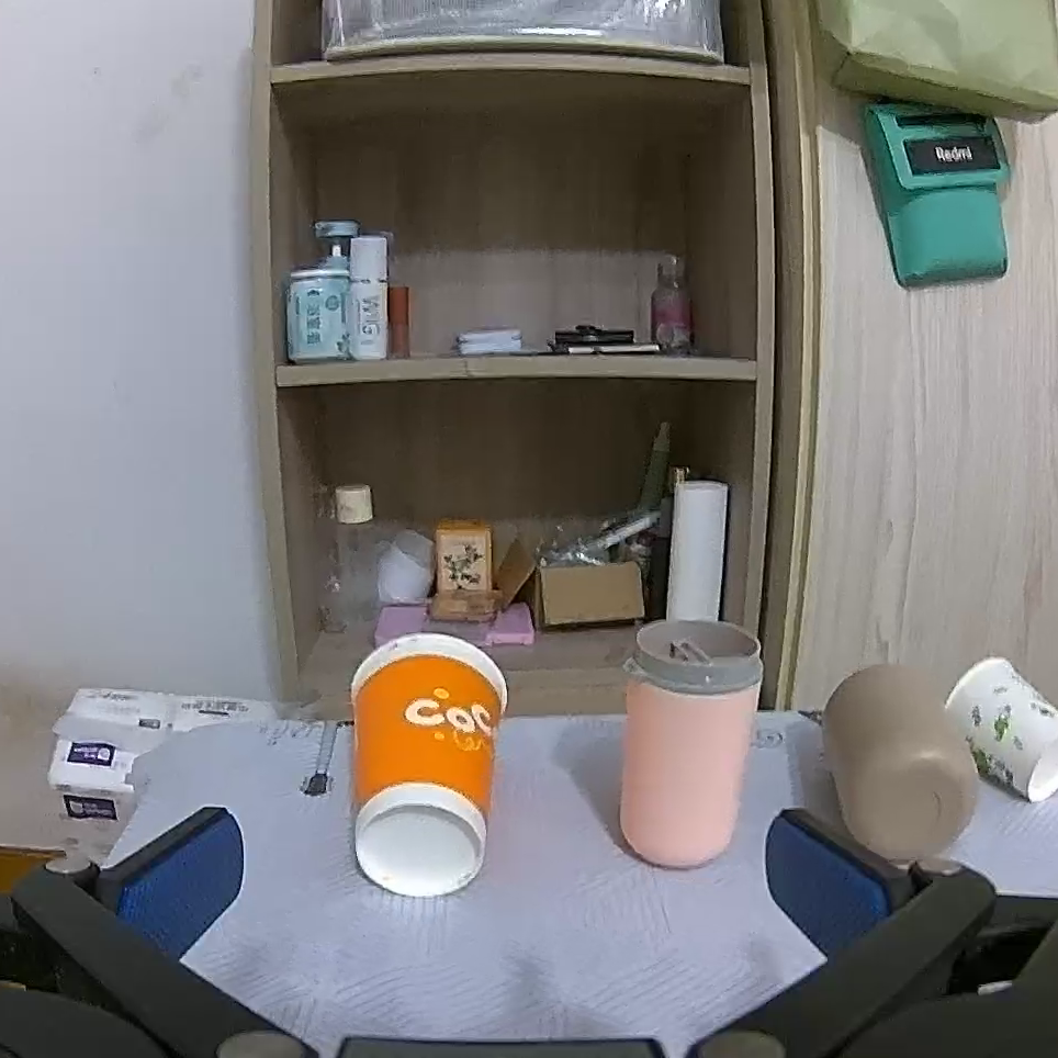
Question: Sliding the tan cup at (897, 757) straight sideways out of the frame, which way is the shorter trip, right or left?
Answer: Right

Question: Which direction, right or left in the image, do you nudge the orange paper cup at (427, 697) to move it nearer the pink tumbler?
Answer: Right

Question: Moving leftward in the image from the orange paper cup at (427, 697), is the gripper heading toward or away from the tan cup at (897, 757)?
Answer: Away from

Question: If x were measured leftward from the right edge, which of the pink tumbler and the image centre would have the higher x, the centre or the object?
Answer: The centre

